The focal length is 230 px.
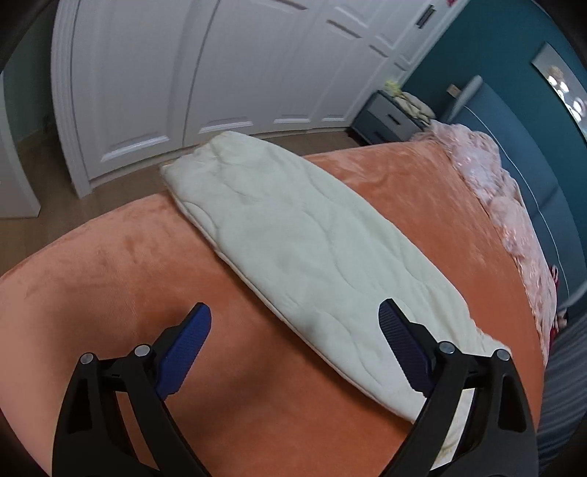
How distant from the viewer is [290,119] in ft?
3.442

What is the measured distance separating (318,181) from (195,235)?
0.126 meters

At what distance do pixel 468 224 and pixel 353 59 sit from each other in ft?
3.208

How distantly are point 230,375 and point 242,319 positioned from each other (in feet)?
0.121

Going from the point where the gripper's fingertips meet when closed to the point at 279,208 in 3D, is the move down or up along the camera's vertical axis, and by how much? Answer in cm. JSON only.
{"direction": "up", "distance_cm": 5.8}

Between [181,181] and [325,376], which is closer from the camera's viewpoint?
[325,376]

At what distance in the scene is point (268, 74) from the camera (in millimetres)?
713

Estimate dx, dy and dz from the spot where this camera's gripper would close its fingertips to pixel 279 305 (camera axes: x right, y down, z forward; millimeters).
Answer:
(-9, 8, 9)

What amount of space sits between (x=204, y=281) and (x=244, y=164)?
0.111m

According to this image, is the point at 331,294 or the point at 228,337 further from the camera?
the point at 331,294

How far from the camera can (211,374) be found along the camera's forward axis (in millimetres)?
108

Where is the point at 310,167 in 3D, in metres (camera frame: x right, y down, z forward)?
(0.017, -0.072, 0.223)

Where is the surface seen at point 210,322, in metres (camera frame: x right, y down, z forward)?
(-0.044, 0.043, 0.106)

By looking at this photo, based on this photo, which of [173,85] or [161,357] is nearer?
[161,357]

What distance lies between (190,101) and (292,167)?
2.174 ft

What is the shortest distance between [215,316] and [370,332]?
0.355 feet

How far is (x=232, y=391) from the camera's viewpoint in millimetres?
107

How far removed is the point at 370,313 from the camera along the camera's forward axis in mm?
159

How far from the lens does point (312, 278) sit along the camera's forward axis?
0.157 m

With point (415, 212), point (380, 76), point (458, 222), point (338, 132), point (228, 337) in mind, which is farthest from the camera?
point (338, 132)

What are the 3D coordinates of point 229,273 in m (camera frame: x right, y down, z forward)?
(-0.043, 0.024, 0.147)

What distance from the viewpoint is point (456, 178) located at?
2.459 feet

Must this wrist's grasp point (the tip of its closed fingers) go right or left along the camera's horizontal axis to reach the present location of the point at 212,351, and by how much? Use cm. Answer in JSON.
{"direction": "left", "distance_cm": 4.8}

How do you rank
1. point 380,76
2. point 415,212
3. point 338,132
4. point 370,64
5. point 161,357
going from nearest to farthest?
point 161,357 < point 415,212 < point 370,64 < point 380,76 < point 338,132

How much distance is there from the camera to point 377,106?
129.6 cm

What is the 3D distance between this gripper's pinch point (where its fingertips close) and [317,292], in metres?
0.027

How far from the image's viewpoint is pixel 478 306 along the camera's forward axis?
32.3 cm
